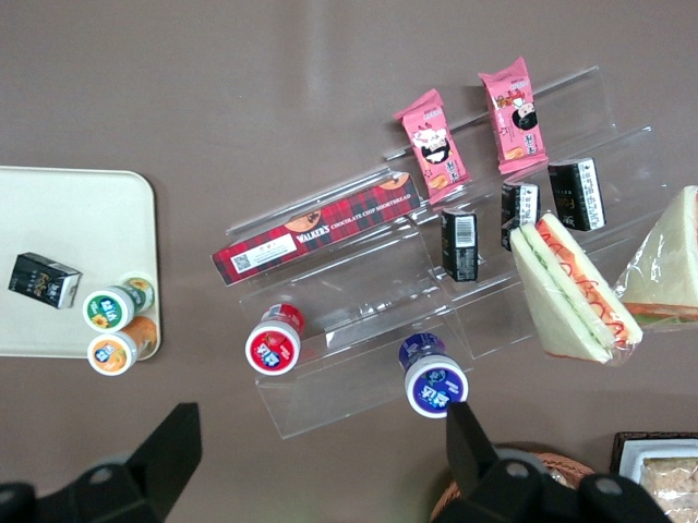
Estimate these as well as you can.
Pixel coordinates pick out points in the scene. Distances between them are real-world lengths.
distance between the spot at pixel <143, 201> and the spot at pixel <484, 190> = 0.463 meters
depth to the spot at pixel <276, 450> = 0.638 meters
the spot at pixel <484, 190> distance from lens = 0.568 meters
the spot at pixel <82, 109> z distance from camera = 0.546 meters
sensor-to-spot at pixel <44, 57> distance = 0.534 meters
